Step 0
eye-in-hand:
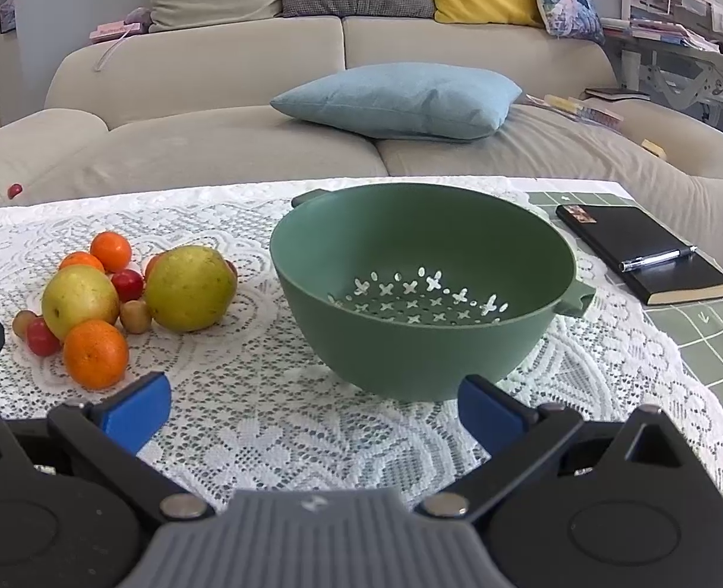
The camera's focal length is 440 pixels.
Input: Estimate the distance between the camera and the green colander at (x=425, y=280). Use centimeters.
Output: The scene depth at the green colander at (x=425, y=280) is 37.6 centimetres.
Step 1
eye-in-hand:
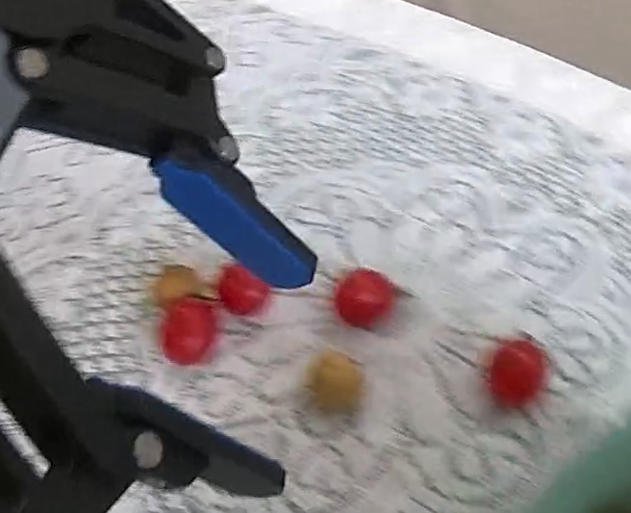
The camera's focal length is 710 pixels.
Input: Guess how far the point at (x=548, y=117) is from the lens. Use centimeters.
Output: From the lens, the point at (x=548, y=117) is about 47.7 centimetres away.
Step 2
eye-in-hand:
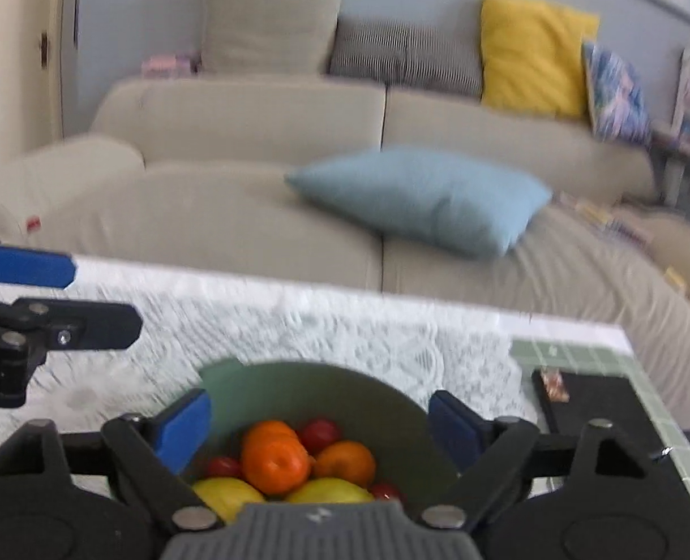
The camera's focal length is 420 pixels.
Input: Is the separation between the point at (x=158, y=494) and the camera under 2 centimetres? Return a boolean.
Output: false
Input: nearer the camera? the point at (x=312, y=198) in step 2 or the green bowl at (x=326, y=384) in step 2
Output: Of the point at (x=312, y=198) in step 2 and the green bowl at (x=326, y=384) in step 2, the shallower in depth is the green bowl at (x=326, y=384) in step 2.
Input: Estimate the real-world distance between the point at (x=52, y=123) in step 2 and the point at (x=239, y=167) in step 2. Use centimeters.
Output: The distance from the point at (x=52, y=123) in step 2 to the point at (x=239, y=167) in step 2 is 233.7 centimetres.
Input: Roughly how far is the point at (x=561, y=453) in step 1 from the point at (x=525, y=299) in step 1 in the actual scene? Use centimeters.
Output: Measured in 3D, the distance from the point at (x=561, y=453) in step 1 to the point at (x=525, y=299) in step 1 is 9.2 centimetres.
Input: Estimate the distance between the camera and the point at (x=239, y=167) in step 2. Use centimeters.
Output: The camera is separated from the point at (x=239, y=167) in step 2 by 109.0 centimetres.
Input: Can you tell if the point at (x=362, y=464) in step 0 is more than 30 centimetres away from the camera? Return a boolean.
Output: false
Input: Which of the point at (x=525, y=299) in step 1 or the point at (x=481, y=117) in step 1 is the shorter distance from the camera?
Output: When the point at (x=525, y=299) in step 1 and the point at (x=481, y=117) in step 1 are compared by distance to the camera, the closer is the point at (x=525, y=299) in step 1.
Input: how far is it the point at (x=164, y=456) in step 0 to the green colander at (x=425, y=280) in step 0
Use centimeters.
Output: In the real scene, the point at (x=164, y=456) in step 0 and the green colander at (x=425, y=280) in step 0 are separated by 24.7 centimetres, point to point.
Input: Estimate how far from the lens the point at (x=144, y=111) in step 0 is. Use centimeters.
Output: The distance from the camera to the point at (x=144, y=111) in step 0 is 113.7 centimetres.
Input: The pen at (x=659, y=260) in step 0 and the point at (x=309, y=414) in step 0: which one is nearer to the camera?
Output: Between the pen at (x=659, y=260) in step 0 and the point at (x=309, y=414) in step 0, the one closer to the camera is the point at (x=309, y=414) in step 0.
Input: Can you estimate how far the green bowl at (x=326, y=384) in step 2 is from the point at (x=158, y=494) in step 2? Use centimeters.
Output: The estimated distance from the green bowl at (x=326, y=384) in step 2 to the point at (x=158, y=494) in step 2 is 25.5 centimetres.
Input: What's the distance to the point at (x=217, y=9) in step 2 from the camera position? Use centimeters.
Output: The picture puts the point at (x=217, y=9) in step 2 at a depth of 111.8 centimetres.
